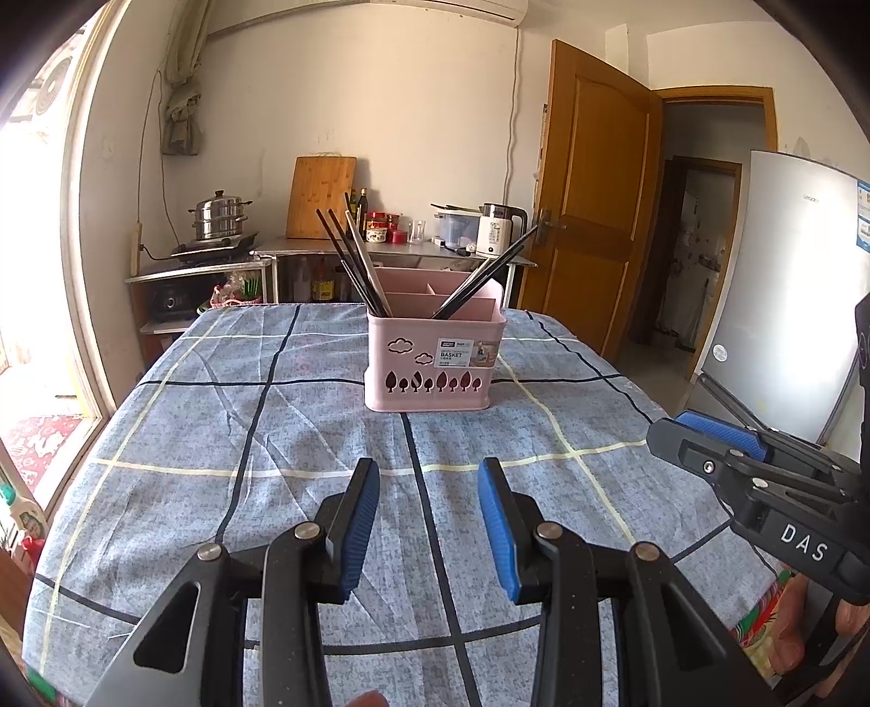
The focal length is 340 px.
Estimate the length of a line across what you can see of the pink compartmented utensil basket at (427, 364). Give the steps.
Real span ≈ 17.2 cm
Edge pixels: (430, 410), (440, 271)
Span in pixels = √((440 − 430)² + (410 − 271)²) = 139 px
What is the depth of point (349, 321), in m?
0.575
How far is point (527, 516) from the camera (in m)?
0.084
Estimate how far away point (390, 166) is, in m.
1.444
